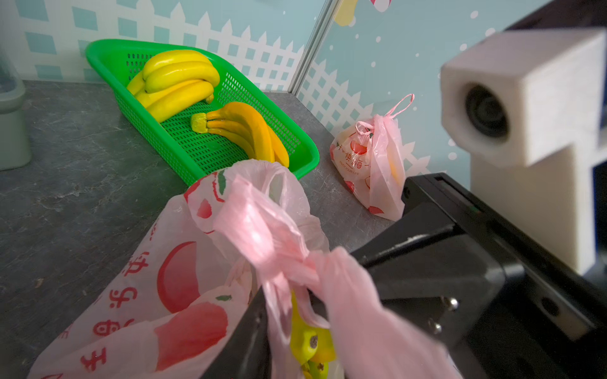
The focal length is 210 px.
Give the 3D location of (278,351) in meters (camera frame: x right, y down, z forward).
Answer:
(-0.010, 0.056, 0.075)

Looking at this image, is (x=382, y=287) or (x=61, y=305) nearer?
(x=382, y=287)

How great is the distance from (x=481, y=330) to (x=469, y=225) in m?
0.047

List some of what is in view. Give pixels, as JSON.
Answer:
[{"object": "banana", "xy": [305, 344]}]

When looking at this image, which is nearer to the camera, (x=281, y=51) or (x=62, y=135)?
(x=62, y=135)

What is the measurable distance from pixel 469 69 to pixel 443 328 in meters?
0.105

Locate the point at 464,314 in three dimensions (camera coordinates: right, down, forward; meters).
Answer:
(0.070, 0.054, 0.093)

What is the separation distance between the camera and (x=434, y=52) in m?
0.581

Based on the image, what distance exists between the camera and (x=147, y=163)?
35.5cm

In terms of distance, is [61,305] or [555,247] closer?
[555,247]

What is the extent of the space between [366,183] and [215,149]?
1.222 ft

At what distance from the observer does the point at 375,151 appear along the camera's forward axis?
51.9cm

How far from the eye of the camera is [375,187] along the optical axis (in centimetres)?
54.4

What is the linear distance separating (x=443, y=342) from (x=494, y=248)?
0.053m

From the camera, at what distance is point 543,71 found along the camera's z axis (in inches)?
2.01

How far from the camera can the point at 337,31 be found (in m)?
0.733

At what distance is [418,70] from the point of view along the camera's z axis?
24.22 inches

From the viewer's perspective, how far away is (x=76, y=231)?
0.254m
